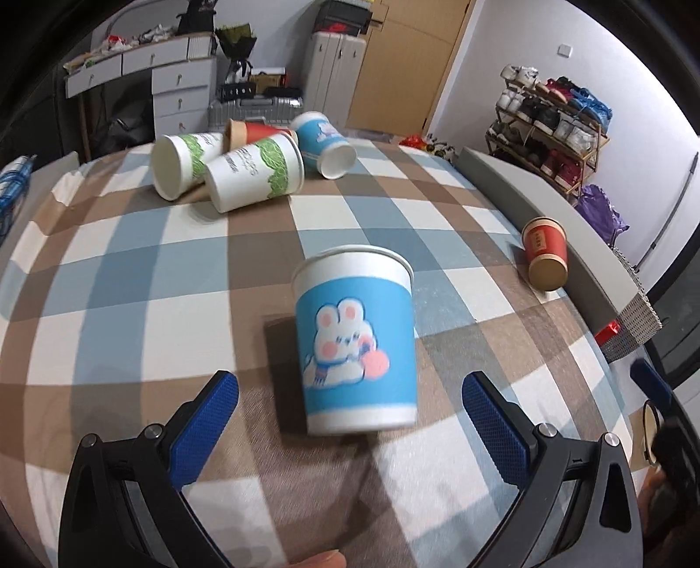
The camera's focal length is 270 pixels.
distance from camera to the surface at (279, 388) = 145 mm.
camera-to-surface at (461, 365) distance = 184 mm.
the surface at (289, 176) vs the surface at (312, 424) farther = The surface at (289, 176).
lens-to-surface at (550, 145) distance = 967 mm.
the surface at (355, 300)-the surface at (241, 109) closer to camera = The surface at (355, 300).
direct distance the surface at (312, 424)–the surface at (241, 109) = 1351 mm.
